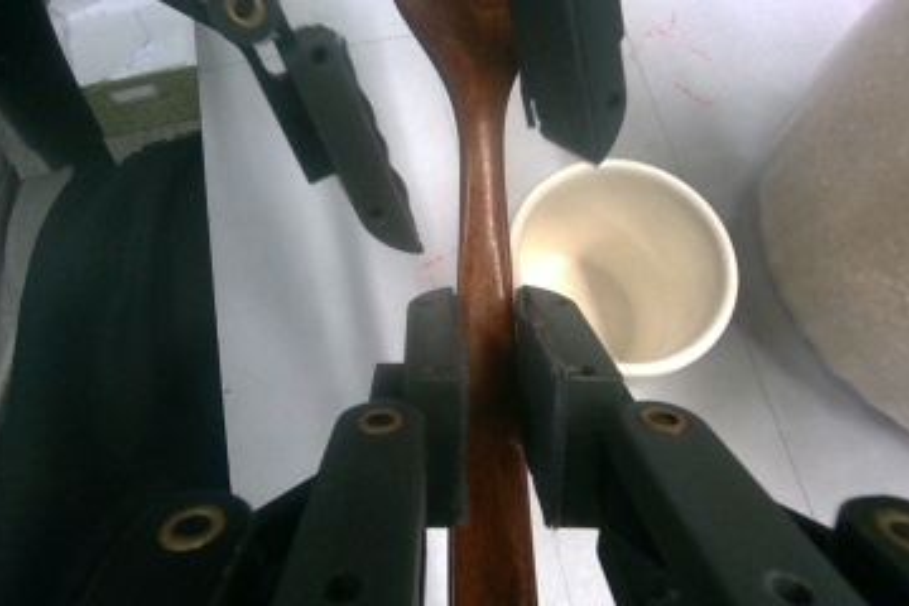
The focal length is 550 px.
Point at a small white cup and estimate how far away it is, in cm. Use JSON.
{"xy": [619, 238], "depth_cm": 18.3}
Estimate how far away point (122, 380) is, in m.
0.266
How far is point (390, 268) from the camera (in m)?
0.221
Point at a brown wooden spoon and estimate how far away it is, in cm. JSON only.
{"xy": [463, 29], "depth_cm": 9.6}
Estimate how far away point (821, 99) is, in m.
0.178
